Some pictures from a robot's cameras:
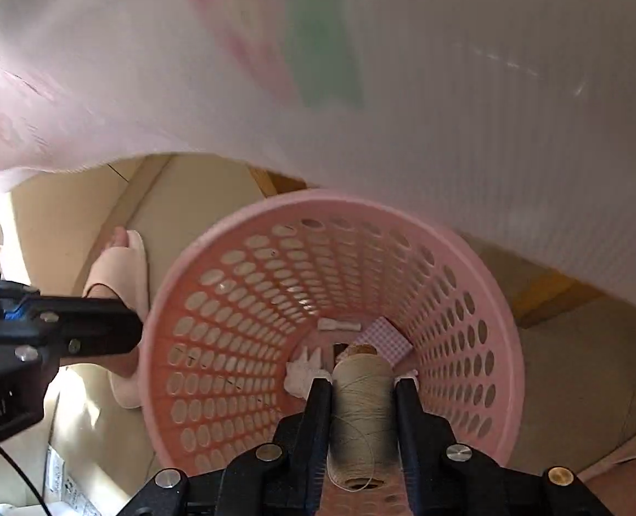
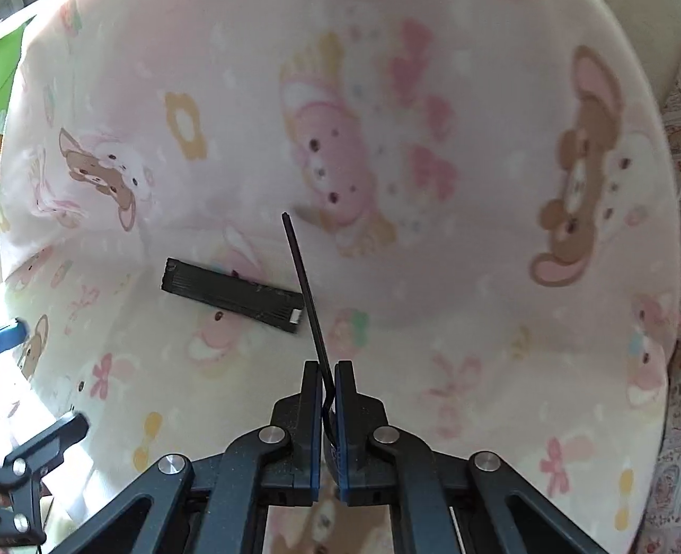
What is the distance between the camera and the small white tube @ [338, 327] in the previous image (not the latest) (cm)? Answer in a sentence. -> The depth of the small white tube @ [338, 327] in the previous image (not the latest) is 39.6 cm.
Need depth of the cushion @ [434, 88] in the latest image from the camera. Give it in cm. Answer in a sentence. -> The range from the camera to the cushion @ [434, 88] in the latest image is 8.7 cm.
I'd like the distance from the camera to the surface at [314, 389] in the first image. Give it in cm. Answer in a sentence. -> The depth of the surface at [314, 389] in the first image is 11.1 cm.
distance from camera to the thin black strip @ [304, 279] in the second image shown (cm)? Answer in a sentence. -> The thin black strip @ [304, 279] in the second image shown is at a depth of 13.9 cm.
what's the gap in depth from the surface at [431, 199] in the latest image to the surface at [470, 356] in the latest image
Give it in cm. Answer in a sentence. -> Compared with the surface at [431, 199] in the latest image, the surface at [470, 356] in the latest image is farther from the lens by 3.2 cm.
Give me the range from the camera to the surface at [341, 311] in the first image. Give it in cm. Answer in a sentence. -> The surface at [341, 311] in the first image has a depth from the camera of 39.5 cm.
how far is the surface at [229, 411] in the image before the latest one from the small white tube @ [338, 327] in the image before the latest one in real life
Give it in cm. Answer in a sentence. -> The direct distance between the small white tube @ [338, 327] in the image before the latest one and the surface at [229, 411] in the image before the latest one works out to 17.2 cm.
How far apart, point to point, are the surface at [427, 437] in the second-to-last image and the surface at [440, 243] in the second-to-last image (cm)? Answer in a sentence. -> Going straight from the surface at [427, 437] in the second-to-last image to the surface at [440, 243] in the second-to-last image covers 14.0 cm.
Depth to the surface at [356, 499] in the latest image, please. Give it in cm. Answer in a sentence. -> By my estimate, the surface at [356, 499] in the latest image is 6.4 cm from the camera.
